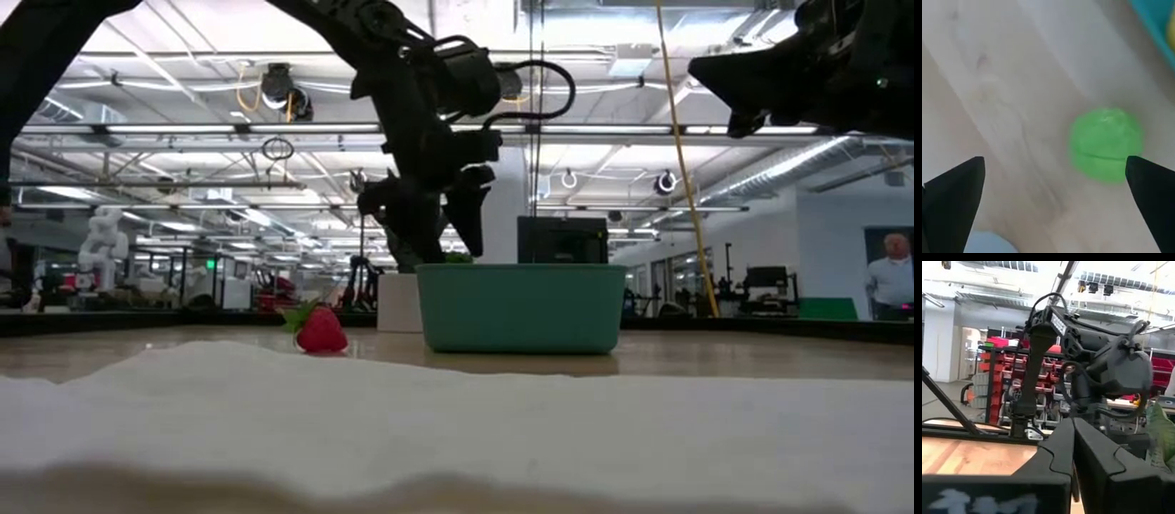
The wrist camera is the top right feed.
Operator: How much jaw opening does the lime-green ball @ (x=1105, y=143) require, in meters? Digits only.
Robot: 0.044
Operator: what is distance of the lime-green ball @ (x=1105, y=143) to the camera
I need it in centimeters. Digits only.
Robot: 13.6
